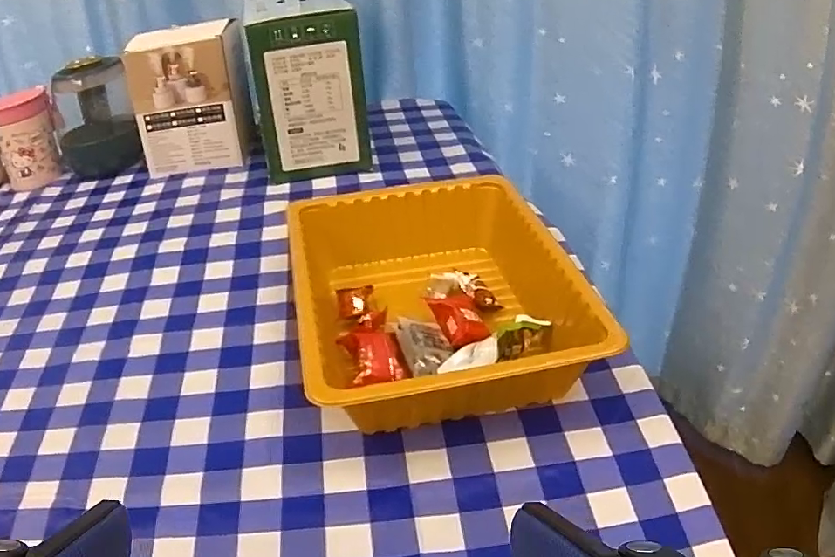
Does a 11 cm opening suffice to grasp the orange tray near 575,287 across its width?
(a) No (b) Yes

(a)

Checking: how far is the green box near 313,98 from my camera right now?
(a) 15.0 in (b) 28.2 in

(b)

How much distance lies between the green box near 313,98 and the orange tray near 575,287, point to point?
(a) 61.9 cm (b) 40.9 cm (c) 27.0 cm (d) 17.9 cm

(b)

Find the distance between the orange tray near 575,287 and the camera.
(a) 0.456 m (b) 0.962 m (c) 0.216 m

(a)

